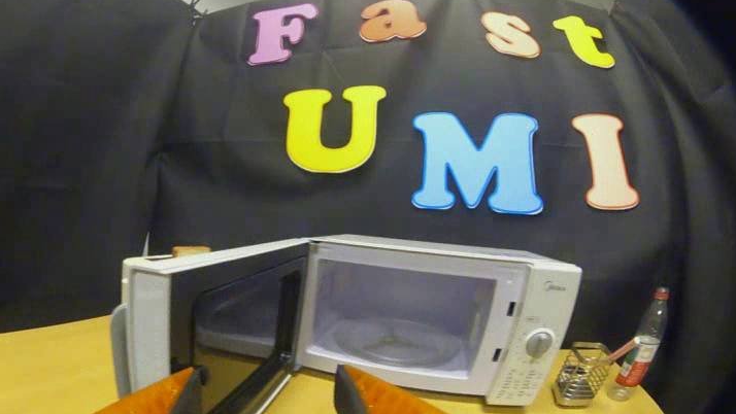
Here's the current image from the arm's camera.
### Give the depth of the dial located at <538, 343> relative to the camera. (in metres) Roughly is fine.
It's about 0.35m away.

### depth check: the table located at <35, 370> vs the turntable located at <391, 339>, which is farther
The turntable is further away.

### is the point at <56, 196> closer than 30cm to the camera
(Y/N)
N

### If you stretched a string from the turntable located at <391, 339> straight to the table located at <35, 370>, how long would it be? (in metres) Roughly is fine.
That's roughly 0.59m.

